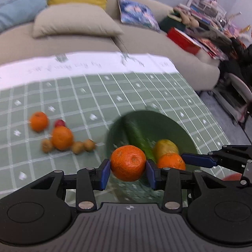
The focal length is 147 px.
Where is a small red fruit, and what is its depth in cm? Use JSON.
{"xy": [59, 123], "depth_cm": 28.5}
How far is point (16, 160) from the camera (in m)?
0.228
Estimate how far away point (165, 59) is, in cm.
70.0
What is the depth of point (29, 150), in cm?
25.2
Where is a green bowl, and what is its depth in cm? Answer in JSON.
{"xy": [170, 126], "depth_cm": 32.6}
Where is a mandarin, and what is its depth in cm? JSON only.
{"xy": [128, 162], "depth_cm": 14.6}
